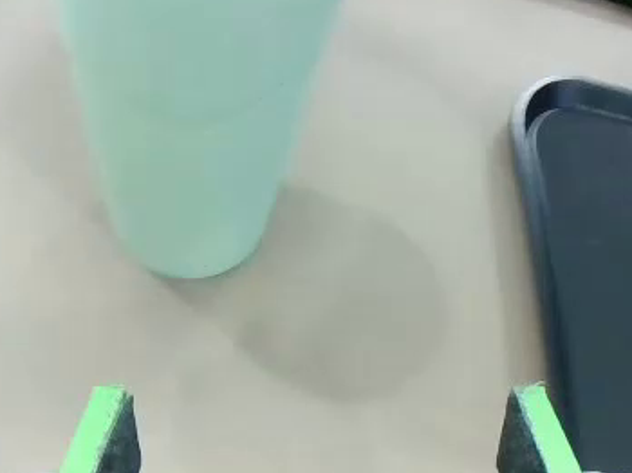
The tumbler near 201,53 has a depth from the camera of 15 centimetres.
The actual distance between the tumbler near 201,53 and point 351,434 is close to 16 centimetres.
Point 351,434 sits 25 centimetres from the camera.
In this image, the depth of point 85,192 is roughly 29 centimetres.
